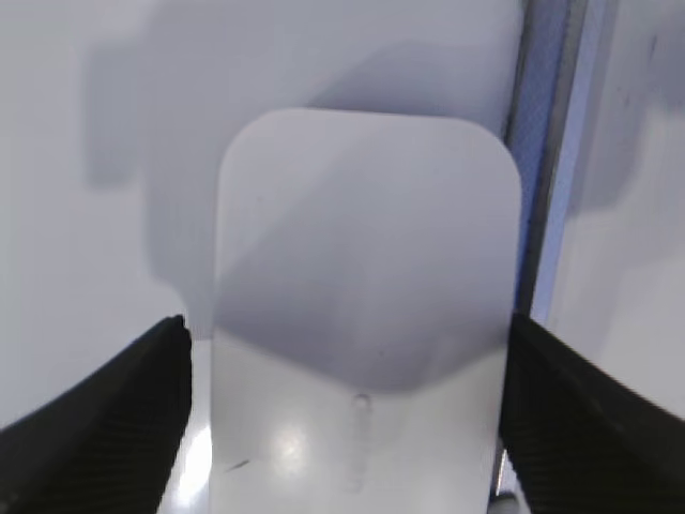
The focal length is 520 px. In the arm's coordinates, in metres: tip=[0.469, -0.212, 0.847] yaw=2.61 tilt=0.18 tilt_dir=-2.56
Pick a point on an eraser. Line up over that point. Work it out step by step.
Eraser: at (364, 311)
Spot straight below the gripper: (339, 347)
Error right in the picture ≈ 0.004 m
Error up in the picture ≈ 0.013 m
Picture right, in the arm's axes = (cos(yaw), sin(yaw)) = (cos(2.61), sin(2.61)) = (-0.862, 0.507)
Picture up, in the arm's axes = (-sin(yaw), cos(yaw)) = (-0.507, -0.862)
Move = error right × picture right + error up × picture up = 0.004 × (-0.862, 0.507) + 0.013 × (-0.507, -0.862) = (-0.010, -0.009) m
Goal = tip + move = (0.469, -0.212) + (-0.010, -0.009) = (0.459, -0.221) m
Length of the move = √((-0.010)² + (-0.009)²) = 0.013 m
Lined up already (within 0.02 m)? 0.013 < 0.02, so yes
